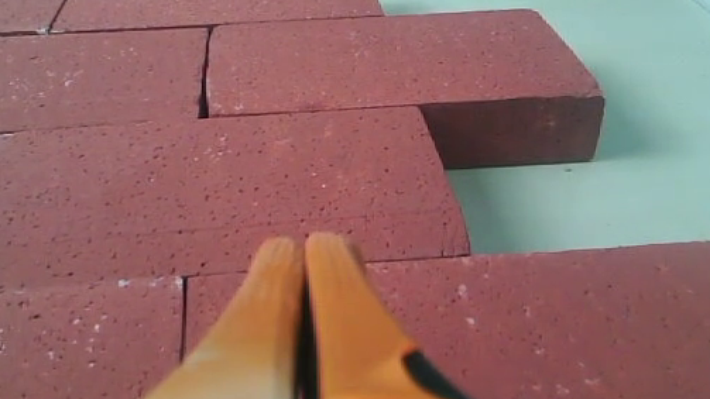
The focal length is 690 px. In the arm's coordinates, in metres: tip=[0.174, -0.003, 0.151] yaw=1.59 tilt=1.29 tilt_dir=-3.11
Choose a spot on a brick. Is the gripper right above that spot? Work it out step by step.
Brick: at (503, 90)
Going straight down, the gripper lands: below the image
Gap right in the image ≈ 0.111 m
Gap up in the image ≈ 0.259 m
Image right, in the arm's axes = (cos(yaw), sin(yaw)) = (cos(1.59), sin(1.59)) = (-0.019, 1.000)
Image up, in the arm's axes = (-sin(yaw), cos(yaw)) = (-1.000, -0.019)
Move = gap right × image right + gap up × image up = 0.111 × (-0.019, 1.000) + 0.259 × (-1.000, -0.019) = (-0.261, 0.106) m
Goal = tip + move = (0.174, -0.003) + (-0.261, 0.106) = (-0.087, 0.103) m
Distance to move = √((-0.261)² + 0.106²) = 0.282 m
Lined up (within 0.02 m)? 0.282 ≥ 0.02, so no
